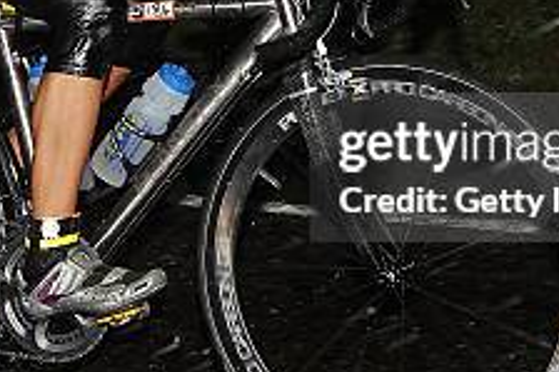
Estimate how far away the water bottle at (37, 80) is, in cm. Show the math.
Edge pixels: (39, 55), (32, 102)
Actual size ≈ 12.3 cm
Apparent size = √((39 - 32)² + (102 - 55)²) = 48 px
Focal length ≈ 1980 px
Distance from the camera = focal length × actual size / apparent size = 1980 × 12.3 / 48 = 507.4 cm
